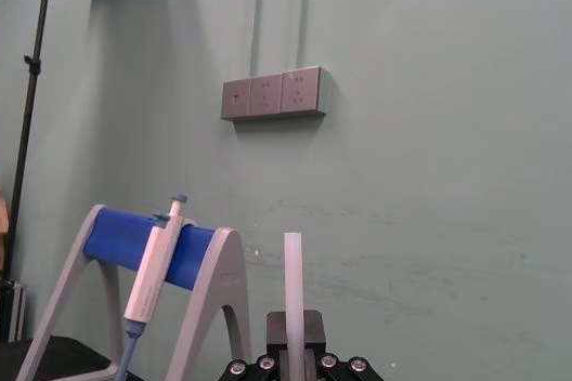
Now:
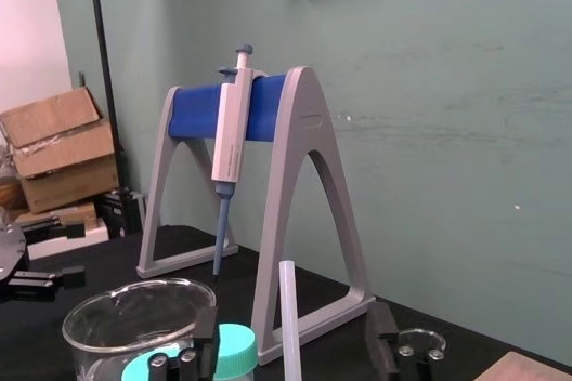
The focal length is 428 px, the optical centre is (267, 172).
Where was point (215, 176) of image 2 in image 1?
[128, 315]
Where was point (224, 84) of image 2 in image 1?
[155, 228]
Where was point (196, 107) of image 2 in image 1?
[119, 233]
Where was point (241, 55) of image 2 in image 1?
[175, 203]
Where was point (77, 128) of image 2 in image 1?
out of view
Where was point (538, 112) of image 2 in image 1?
[416, 283]
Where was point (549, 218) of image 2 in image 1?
[418, 379]
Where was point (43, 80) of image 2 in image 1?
out of view
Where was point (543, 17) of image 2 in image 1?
[423, 207]
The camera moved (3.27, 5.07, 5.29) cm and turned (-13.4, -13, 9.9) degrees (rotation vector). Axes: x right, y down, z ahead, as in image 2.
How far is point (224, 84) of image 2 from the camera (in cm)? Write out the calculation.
Match in image 1: (155, 228)
Lens distortion: small
Without the rotation = (155, 228) rotated by (13.4, 13, -9.9) degrees = (257, 137)
Parallax in y = 137 - 84 = 53 px
Pixels from centre = 137 - 172 = -35 px
Depth = (focal length × move down - pixels from centre × move ahead) / parallax = (428 × 5.07 - (-35) × 5.29) / 53 = (2169.96 - (-185.15)) / 53 = 2355.11 / 53 = 44.4 cm
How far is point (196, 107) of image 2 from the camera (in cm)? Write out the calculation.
Match in image 1: (119, 233)
Lens distortion: small
Without the rotation = (119, 233) rotated by (13.4, 13, -9.9) degrees = (226, 147)
Parallax in y = 147 - 107 = 40 px
Pixels from centre = 147 - 172 = -25 px
Depth = (focal length × move down - pixels from centre × move ahead) / parallax = (428 × 5.07 - (-25) × 5.29) / 40 = (2169.96 - (-132.25)) / 40 = 2302.21 / 40 = 57.6 cm
